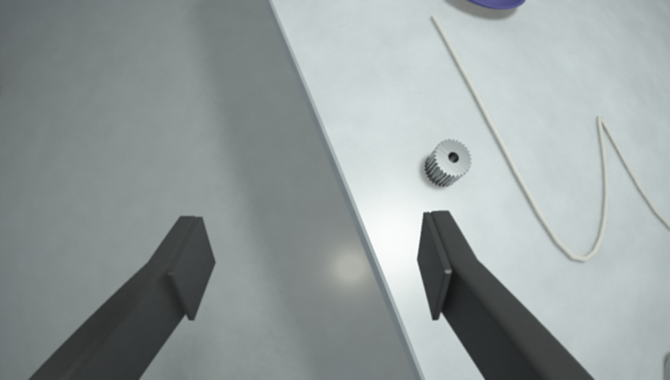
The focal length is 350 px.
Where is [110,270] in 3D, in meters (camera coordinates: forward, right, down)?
(0.793, -0.609, 0.217)

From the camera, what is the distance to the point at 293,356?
0.76 metres

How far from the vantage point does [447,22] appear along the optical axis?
26.2 cm

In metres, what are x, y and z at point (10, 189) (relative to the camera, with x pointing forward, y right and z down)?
(0.834, -1.119, -0.001)

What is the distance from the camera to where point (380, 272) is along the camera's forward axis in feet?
0.69

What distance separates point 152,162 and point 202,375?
58.1 centimetres

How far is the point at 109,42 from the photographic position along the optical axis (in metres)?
0.99

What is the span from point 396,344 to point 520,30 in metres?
0.73

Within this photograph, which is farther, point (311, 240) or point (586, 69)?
point (311, 240)

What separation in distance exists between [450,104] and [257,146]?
719 millimetres

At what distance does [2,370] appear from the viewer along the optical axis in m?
0.67

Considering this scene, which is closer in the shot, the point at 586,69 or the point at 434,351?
the point at 434,351

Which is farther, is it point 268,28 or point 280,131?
point 268,28

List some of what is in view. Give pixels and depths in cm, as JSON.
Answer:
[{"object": "gear", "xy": [443, 167], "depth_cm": 20.2}]

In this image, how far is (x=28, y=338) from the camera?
71.5 cm

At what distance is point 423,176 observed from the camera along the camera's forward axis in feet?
0.74

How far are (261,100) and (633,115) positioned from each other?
0.86 meters

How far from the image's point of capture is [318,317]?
0.79m
